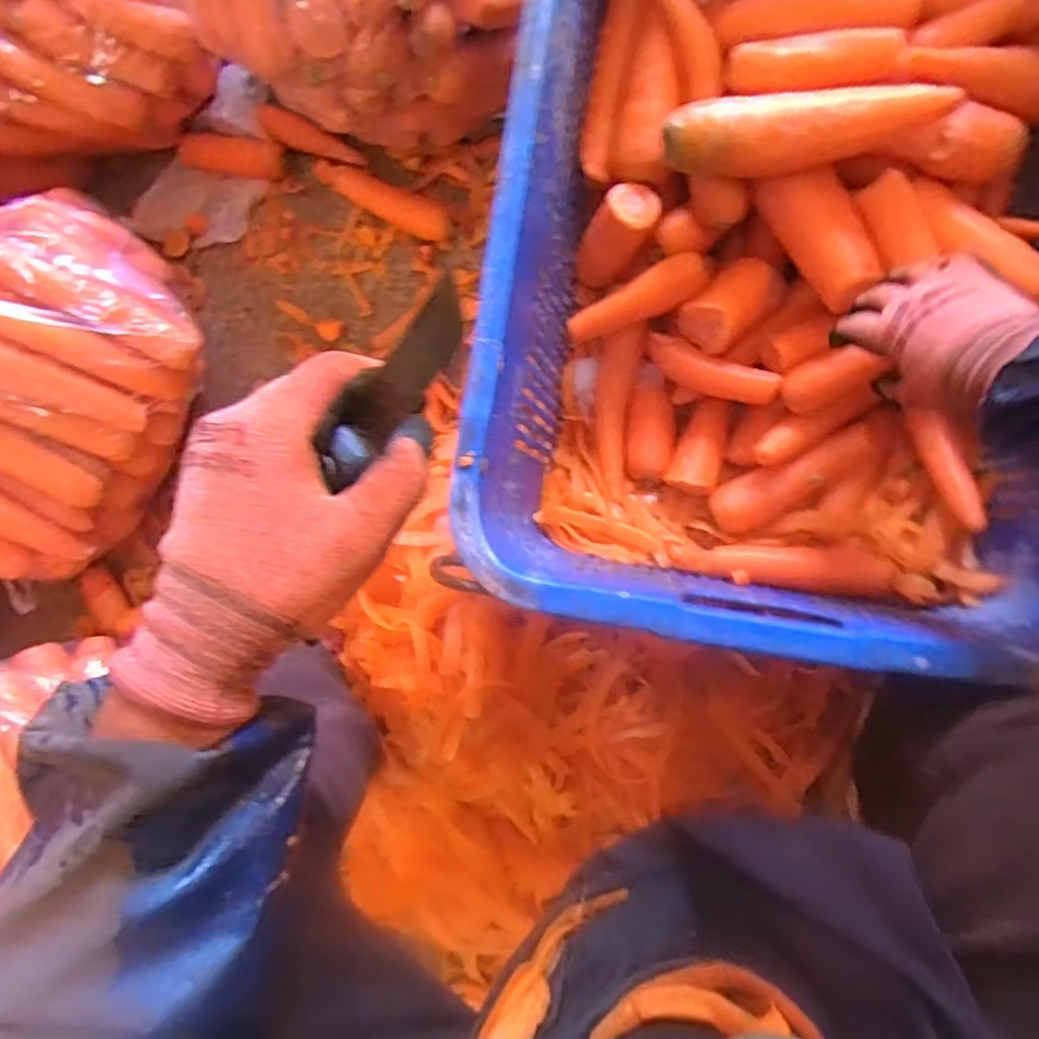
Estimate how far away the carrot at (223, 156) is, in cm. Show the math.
Edge pixels: (177, 149), (283, 163)
True span ≈ 11.8 cm
Span in pixels = √((283 - 177)² + (163 - 149)²) = 107 px
Focal length ≈ 710 px
Distance from the camera = focal length × true span / span in pixels = 710 × 11.8 / 107 = 78.3 cm
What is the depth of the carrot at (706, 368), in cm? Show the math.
Edge pixels: (648, 348), (778, 395)
True span ≈ 12.1 cm
Span in pixels = √((778 - 648)² + (395 - 348)²) = 138 px
Distance from the camera = focal length × true span / span in pixels = 710 × 12.1 / 138 = 62.3 cm
